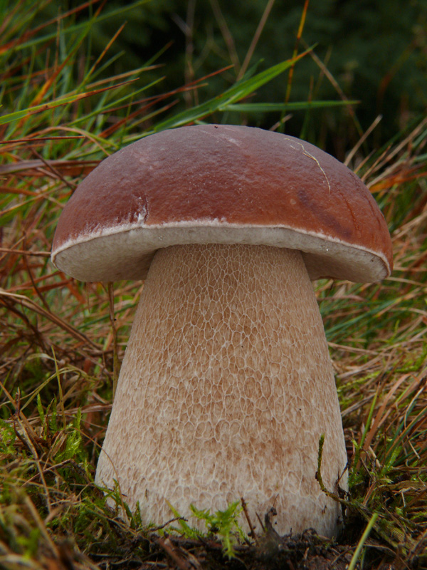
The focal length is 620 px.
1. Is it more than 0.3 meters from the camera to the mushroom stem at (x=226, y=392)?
no
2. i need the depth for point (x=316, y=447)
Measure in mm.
The camera is 229 millimeters from point (x=316, y=447).
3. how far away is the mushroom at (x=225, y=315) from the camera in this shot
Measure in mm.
Close to 231 millimeters.
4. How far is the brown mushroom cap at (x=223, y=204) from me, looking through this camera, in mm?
Roughly 200 millimeters.
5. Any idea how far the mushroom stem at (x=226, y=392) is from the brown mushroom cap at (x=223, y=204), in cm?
Straight line: 7.0 centimeters.
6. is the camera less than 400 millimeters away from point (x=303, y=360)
yes
